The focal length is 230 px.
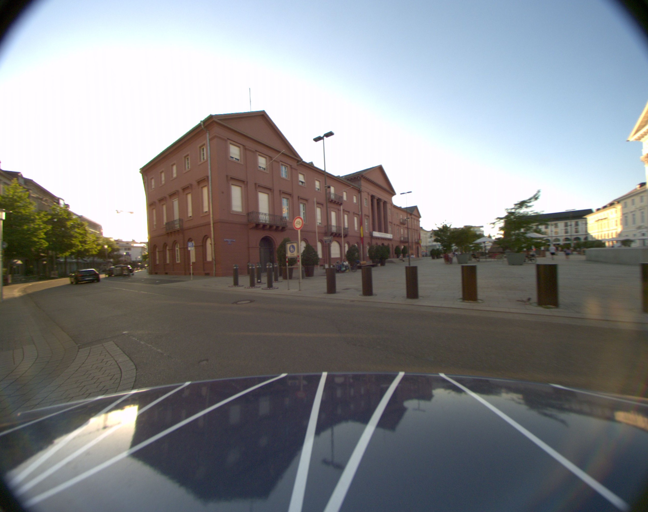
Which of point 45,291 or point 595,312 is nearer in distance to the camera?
point 595,312

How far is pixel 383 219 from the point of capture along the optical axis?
51963 mm

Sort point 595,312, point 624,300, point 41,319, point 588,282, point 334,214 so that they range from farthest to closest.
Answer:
point 334,214
point 588,282
point 41,319
point 624,300
point 595,312

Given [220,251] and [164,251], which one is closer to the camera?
[220,251]

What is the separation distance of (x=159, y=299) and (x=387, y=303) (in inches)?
414

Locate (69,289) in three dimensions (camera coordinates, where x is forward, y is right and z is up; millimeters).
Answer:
(18973, -21317, -2540)

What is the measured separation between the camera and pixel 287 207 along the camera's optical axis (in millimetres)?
27840

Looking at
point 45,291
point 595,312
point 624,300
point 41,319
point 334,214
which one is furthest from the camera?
point 334,214

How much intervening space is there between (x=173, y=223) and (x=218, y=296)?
21121mm

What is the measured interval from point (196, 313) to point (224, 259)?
14.4m

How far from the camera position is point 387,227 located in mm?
54473

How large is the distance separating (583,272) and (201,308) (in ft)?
68.1

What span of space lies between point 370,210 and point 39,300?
4409 cm

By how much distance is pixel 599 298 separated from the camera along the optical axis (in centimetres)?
666

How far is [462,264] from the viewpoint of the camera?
27.1 metres

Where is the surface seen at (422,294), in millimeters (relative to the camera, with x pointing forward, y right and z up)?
(8492, 3614, -1341)

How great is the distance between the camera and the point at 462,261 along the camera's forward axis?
88.5 feet

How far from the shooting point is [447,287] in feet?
32.7

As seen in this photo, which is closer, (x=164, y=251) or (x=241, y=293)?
(x=241, y=293)

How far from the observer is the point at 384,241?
5151cm

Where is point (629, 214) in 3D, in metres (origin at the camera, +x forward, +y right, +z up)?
(50.20, 67.11, 9.74)

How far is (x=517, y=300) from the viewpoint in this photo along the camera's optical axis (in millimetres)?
6729

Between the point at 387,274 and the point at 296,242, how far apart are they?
534 inches
